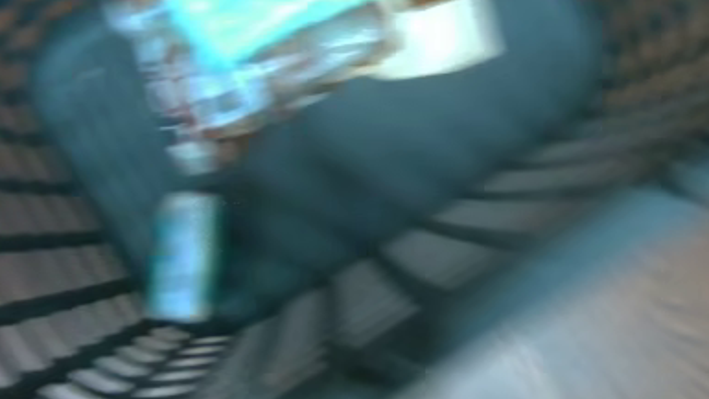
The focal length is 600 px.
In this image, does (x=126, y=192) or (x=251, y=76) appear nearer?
(x=251, y=76)

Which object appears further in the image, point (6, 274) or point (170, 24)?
point (170, 24)

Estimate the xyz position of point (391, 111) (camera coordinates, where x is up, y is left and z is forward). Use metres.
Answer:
(0.061, -0.027, 0.417)

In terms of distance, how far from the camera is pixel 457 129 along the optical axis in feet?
1.358

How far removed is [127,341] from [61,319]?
0.046m

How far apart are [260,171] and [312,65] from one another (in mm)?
82

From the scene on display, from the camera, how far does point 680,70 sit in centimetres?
31.3

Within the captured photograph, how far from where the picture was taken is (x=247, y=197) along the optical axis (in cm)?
41.5

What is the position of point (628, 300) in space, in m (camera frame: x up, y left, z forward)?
(-0.077, -0.210, 0.433)

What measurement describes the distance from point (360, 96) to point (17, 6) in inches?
8.00

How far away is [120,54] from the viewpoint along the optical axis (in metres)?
0.420

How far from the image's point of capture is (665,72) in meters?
0.329

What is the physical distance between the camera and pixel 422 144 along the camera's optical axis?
414 mm

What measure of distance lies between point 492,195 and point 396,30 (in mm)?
121

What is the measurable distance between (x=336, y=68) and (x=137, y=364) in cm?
20.8

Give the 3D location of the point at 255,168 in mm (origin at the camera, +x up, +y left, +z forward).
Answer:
(21, 65, 417)

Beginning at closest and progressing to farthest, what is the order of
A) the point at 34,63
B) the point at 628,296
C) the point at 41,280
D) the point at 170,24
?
the point at 41,280 < the point at 170,24 < the point at 34,63 < the point at 628,296

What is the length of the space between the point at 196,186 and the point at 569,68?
0.891 ft

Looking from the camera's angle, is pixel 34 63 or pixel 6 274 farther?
pixel 34 63

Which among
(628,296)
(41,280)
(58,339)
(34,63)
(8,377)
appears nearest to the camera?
(8,377)

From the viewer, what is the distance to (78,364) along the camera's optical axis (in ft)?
0.950

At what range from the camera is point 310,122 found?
1.373 ft

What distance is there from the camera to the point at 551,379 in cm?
42.9
